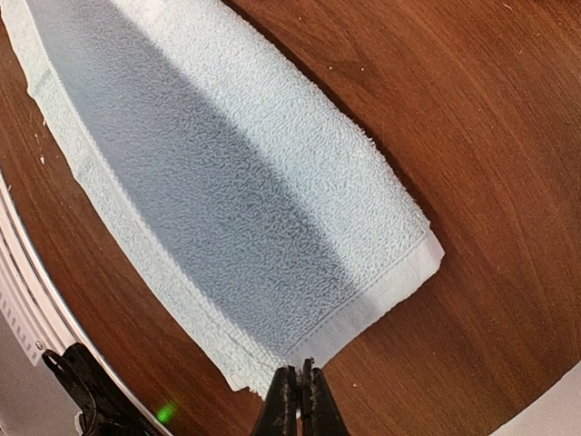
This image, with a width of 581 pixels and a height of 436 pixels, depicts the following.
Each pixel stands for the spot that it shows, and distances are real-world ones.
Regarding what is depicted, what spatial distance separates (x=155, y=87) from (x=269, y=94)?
0.245 feet

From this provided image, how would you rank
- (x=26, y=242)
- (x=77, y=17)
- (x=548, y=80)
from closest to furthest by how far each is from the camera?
(x=548, y=80) < (x=77, y=17) < (x=26, y=242)

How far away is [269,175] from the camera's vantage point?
0.158 m

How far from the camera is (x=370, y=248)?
0.491 feet

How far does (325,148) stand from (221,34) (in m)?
0.092

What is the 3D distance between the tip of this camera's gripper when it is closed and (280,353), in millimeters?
72

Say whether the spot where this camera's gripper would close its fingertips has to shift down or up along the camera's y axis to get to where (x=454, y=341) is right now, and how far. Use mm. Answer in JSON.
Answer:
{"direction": "down", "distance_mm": 19}

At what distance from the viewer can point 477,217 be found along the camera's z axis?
146 millimetres

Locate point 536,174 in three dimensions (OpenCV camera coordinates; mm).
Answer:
(138, -23, 136)

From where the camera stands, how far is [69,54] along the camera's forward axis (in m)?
0.176

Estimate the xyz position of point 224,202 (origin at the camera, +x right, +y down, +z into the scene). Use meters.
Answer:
(-0.038, -0.008, 0.163)

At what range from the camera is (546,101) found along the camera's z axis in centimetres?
13.0

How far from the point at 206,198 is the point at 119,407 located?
20.3 centimetres

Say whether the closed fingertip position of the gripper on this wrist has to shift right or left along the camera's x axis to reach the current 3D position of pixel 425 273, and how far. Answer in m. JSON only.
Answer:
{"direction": "right", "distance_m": 0.066}

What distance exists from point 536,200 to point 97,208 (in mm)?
279

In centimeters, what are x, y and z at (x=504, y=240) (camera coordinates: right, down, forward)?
(11.6, 1.3, 14.4)

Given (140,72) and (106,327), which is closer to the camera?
(140,72)

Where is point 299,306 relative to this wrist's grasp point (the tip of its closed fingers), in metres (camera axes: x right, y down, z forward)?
(0.001, -0.007, 0.067)

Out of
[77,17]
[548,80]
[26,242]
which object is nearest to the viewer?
[548,80]

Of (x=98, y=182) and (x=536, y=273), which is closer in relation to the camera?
(x=536, y=273)

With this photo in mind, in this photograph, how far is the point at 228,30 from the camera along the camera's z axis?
0.152 metres

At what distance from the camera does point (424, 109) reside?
145 mm

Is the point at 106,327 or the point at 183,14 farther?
the point at 106,327

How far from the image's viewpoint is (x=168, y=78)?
0.534 ft

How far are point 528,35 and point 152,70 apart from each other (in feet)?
0.772

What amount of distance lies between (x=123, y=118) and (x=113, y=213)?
0.207 ft

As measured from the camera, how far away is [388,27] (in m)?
0.143
